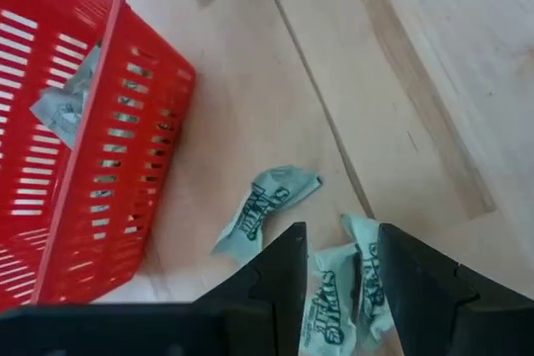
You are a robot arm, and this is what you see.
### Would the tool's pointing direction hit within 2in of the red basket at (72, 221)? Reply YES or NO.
NO

